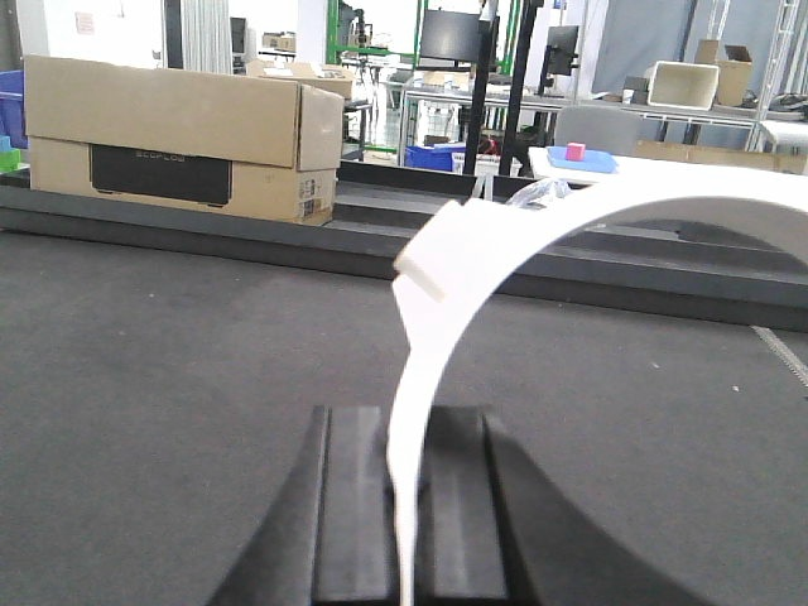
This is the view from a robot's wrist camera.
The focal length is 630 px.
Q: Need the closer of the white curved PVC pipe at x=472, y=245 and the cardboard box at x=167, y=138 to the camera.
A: The white curved PVC pipe.
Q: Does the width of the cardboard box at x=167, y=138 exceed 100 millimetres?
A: Yes.
